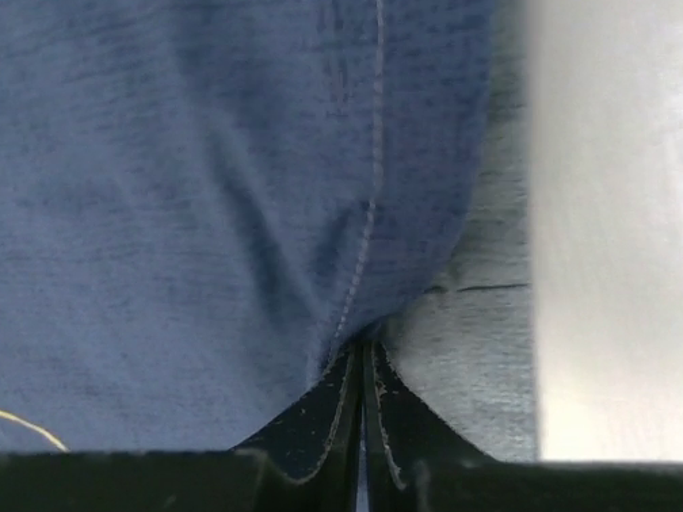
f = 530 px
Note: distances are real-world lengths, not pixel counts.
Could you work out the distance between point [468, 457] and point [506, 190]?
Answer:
6.9 cm
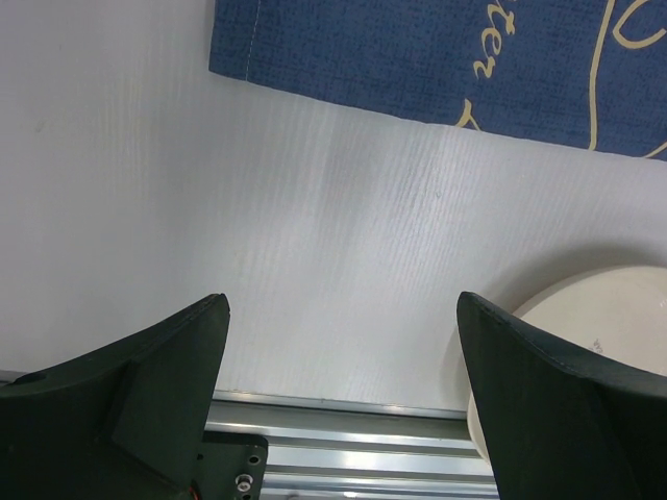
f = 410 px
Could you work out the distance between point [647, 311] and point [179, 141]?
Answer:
34.2 cm
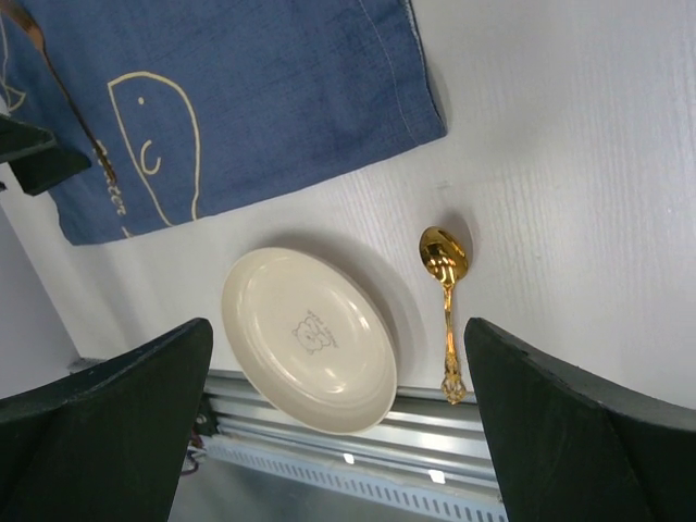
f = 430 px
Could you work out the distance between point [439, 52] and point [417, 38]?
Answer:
1.7 cm
